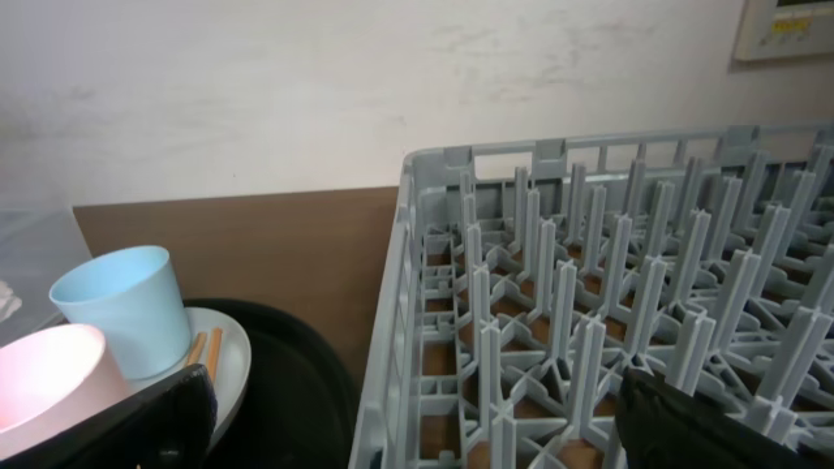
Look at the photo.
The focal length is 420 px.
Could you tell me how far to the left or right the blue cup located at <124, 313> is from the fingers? Roughly 19.8cm left.
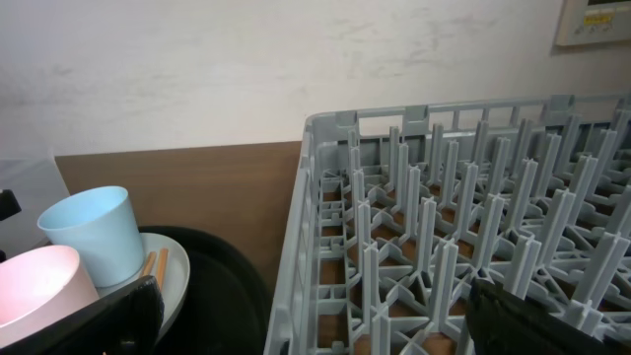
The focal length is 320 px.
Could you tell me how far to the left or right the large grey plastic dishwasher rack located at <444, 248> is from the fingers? Roughly 8.5cm right.
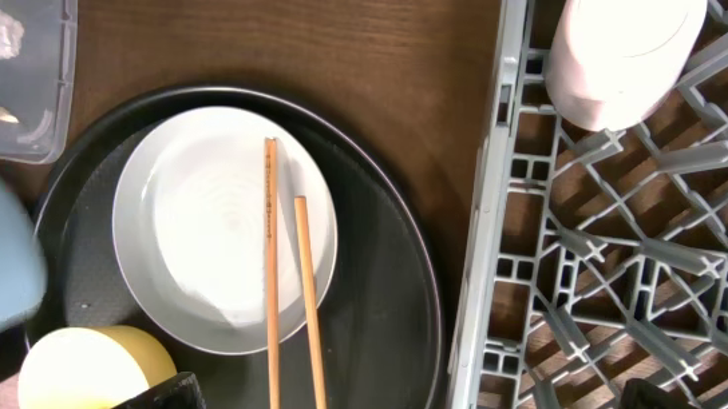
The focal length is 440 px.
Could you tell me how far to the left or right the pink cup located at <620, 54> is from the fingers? Roughly 9.3cm right.
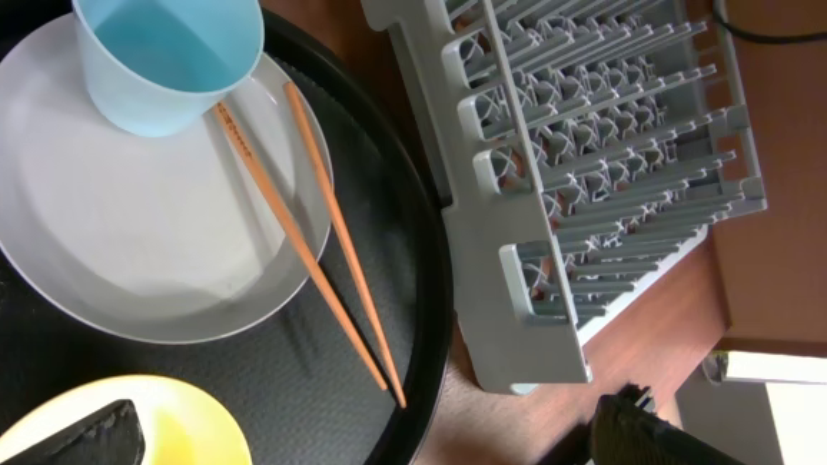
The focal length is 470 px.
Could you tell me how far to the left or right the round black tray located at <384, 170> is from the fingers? Roughly 1.1cm right.
